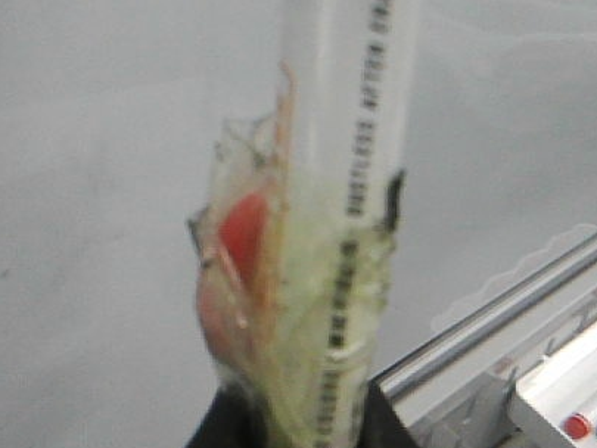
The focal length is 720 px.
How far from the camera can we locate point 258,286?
88 mm

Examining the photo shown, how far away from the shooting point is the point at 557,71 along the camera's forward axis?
10.66 inches

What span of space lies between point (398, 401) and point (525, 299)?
0.084m

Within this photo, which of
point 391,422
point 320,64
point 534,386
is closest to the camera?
point 320,64

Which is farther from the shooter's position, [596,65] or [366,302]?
[596,65]

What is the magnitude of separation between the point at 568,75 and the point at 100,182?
19.4cm

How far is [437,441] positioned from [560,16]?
0.880 feet

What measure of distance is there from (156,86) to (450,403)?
27.7cm

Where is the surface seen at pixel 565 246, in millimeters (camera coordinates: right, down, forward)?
(139, 12, 378)

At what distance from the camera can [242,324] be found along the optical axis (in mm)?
92

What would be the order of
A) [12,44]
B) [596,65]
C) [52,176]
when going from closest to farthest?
[12,44]
[52,176]
[596,65]

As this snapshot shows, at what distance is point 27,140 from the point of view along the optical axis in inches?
5.65

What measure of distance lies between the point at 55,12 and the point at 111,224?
0.173ft

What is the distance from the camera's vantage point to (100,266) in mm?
174

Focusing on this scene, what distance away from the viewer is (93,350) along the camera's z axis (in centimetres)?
18.8

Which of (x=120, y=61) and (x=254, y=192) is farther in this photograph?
(x=120, y=61)

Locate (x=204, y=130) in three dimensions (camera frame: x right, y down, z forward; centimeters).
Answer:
(-2.2, -2.2, 17.2)

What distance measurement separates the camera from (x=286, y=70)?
7.7cm

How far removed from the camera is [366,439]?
93mm

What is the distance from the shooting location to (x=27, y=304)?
166 mm

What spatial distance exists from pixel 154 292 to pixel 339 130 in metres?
0.126

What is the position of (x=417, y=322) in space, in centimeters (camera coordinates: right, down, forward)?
(5.1, 4.2, 31.0)

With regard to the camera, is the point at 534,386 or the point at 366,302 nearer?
the point at 366,302
